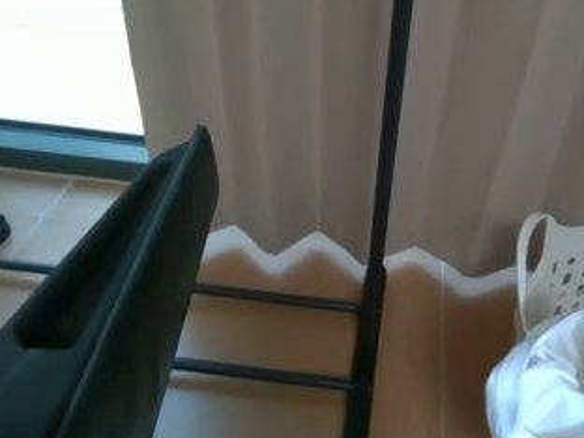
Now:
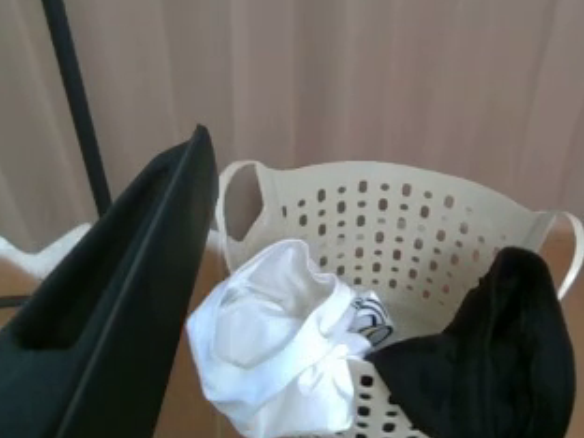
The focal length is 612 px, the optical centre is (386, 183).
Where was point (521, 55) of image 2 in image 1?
out of view
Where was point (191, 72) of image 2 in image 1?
[464, 106]
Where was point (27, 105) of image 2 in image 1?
[304, 115]
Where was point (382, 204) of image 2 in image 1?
out of view
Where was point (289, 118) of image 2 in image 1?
[546, 166]
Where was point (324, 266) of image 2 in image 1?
hidden
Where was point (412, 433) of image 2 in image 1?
out of view
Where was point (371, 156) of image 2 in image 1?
out of view
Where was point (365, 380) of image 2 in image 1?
out of view
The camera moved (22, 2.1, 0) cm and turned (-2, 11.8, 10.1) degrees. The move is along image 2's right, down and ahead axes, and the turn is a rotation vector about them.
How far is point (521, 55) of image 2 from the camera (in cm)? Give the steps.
In image 1: out of view, so can't triangulate
Estimated depth: about 108.5 cm
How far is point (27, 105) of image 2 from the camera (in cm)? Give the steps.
In image 1: (304, 115)
Lens distortion: too large to triangulate
Estimated depth: about 98.9 cm
